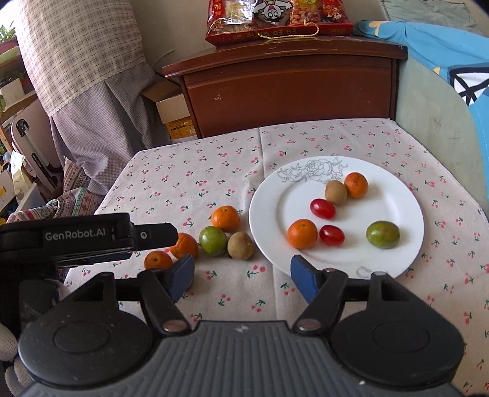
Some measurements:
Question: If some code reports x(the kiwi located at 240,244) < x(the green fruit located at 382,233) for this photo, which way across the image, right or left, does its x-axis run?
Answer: Right

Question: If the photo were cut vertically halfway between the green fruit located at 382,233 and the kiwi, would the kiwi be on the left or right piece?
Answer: Left

